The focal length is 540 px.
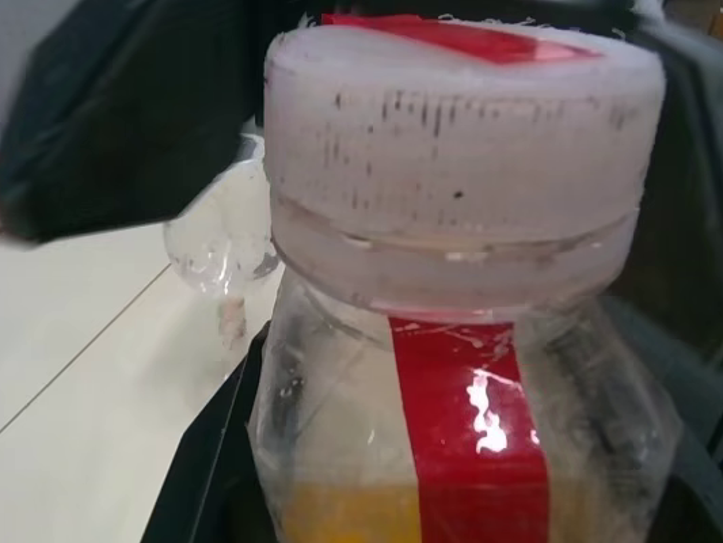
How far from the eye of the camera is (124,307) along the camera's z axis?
421 millimetres

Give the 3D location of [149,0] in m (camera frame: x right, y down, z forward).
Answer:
(-0.024, -0.030, 0.060)

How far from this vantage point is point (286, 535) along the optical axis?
6.2 cm

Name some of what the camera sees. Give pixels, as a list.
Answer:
- glass [223, 240]

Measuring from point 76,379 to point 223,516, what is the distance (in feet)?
1.118

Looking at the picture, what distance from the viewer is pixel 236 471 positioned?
0.200 feet

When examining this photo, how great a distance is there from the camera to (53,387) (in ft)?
1.124

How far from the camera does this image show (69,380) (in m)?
0.348

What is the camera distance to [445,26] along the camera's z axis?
2.53 inches

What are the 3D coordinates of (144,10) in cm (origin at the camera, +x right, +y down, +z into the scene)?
(-2.4, -2.9, 6.0)

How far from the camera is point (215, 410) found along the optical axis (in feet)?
0.226

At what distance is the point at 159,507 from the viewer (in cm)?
6.1
